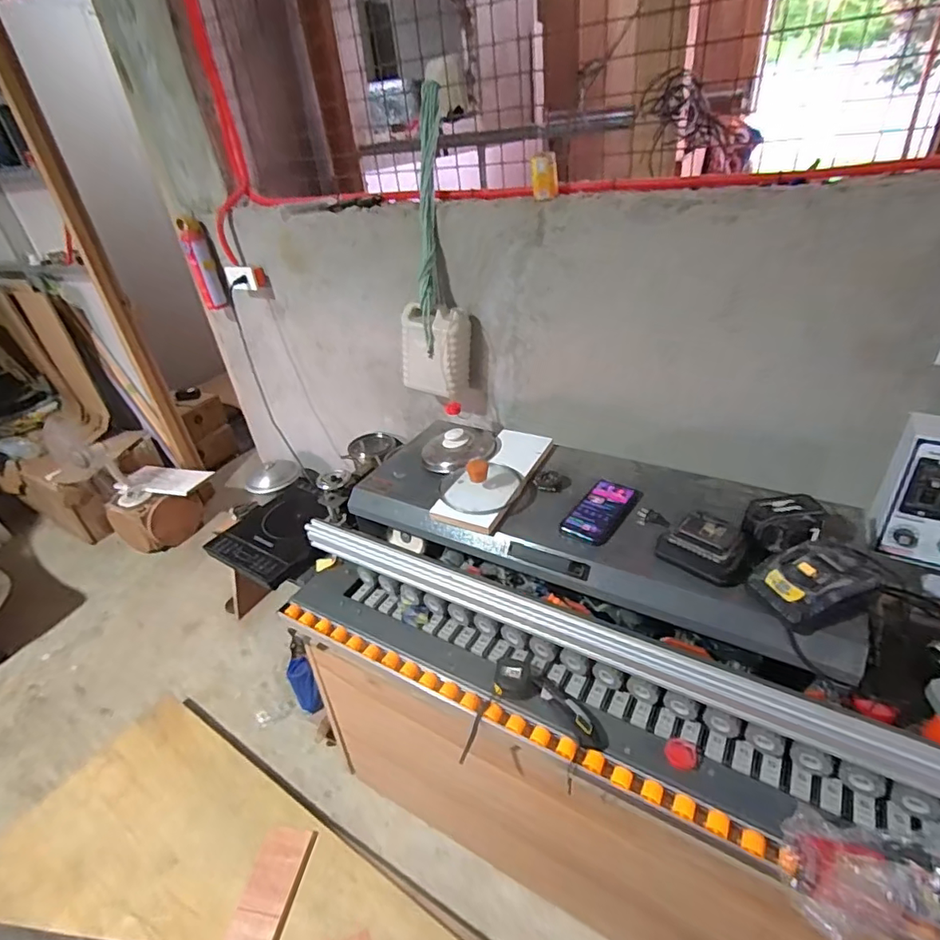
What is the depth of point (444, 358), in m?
1.37
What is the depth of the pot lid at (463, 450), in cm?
114.0
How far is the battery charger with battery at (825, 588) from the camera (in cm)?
74.7
